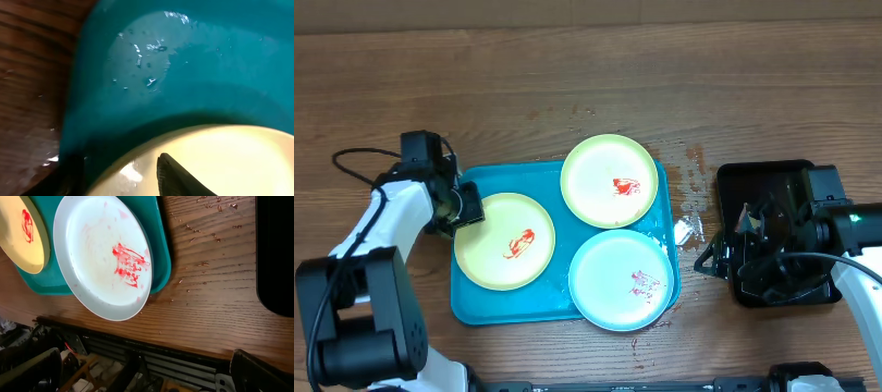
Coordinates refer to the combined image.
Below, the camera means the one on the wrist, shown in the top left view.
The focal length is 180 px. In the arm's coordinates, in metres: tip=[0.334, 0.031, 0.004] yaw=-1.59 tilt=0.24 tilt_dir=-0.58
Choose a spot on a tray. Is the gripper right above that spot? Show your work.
Tray: at (191, 65)
Going straight down, the gripper lands at: (117, 150)
Error right in the picture ≈ 0.041 m
Error up in the picture ≈ 0.050 m
Picture right, in the arm's axes = (cos(yaw), sin(yaw)) = (cos(-1.59), sin(-1.59)) = (-0.019, -1.000)
Picture up, in the arm's axes = (-sin(yaw), cos(yaw)) = (1.000, -0.019)
Move = error right * picture right + error up * picture up = 0.041 * (-0.019, -1.000) + 0.050 * (1.000, -0.019) = (0.049, -0.042) m
Goal = tip + move = (0.334, 0.031) + (0.049, -0.042) = (0.383, -0.011) m
Length of the move = sqrt(0.049^2 + (-0.042)^2) = 0.065 m
Lined up (within 0.02 m)? 0.065 >= 0.02, so no
